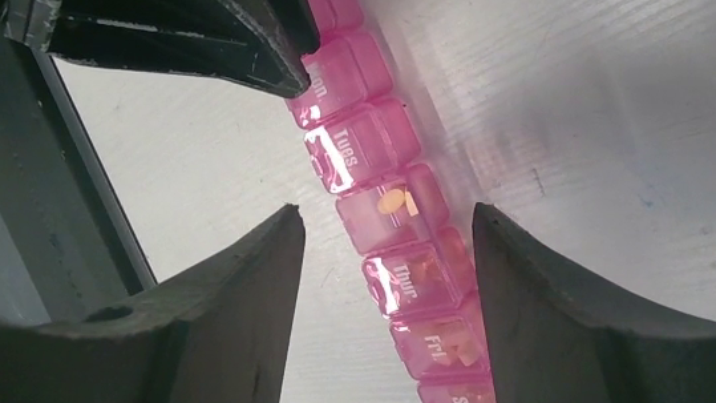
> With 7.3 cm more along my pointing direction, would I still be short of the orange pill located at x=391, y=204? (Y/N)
N
